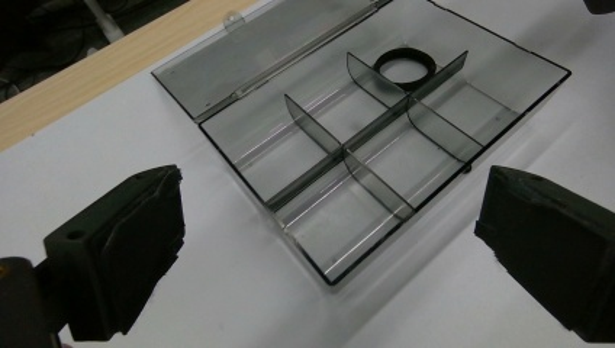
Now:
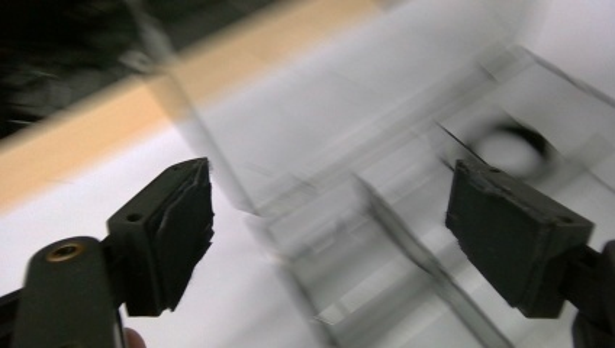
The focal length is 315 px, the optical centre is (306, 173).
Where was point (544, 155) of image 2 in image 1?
[429, 69]
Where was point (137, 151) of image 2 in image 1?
[99, 104]
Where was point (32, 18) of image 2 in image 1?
out of view
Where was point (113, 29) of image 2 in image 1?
[67, 29]
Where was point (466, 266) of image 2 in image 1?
[372, 154]
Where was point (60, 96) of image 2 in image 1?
hidden
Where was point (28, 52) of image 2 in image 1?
out of view
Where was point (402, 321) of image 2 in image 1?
[323, 198]
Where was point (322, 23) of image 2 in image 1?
out of view
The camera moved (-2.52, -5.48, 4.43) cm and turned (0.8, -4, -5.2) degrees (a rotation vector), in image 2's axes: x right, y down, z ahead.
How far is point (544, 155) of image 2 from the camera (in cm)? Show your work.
Same point in image 1: (429, 69)
Lens distortion: small
With the camera's turn undone = (429, 69) rotated by (-0.8, 4, 5.2) degrees = (464, 84)
Parallax in x = 464 - 544 = -80 px
Pixels from centre = 464 - 306 = 158 px
Depth = (focal length * move right - pixels from centre * move ahead) / parallax = (315 * (-2.52) - 158 * 4.43) / (-80) = (-793.8 - 699.94) / (-80) = -1493.74 / (-80) = 18.7 cm
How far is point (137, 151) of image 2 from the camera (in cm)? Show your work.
Same point in image 1: (99, 104)
Lens distortion: small
With the camera's turn undone = (99, 104) rotated by (-0.8, 4, 5.2) degrees = (136, 95)
Parallax in y = 95 - 151 = -56 px
Pixels from centre = 95 - 173 = -78 px
Depth = (focal length * move down - pixels from centre * move ahead) / parallax = (315 * (-5.48) - (-78) * 4.43) / (-56) = (-1726.2 - (-345.54)) / (-56) = -1380.66 / (-56) = 24.7 cm
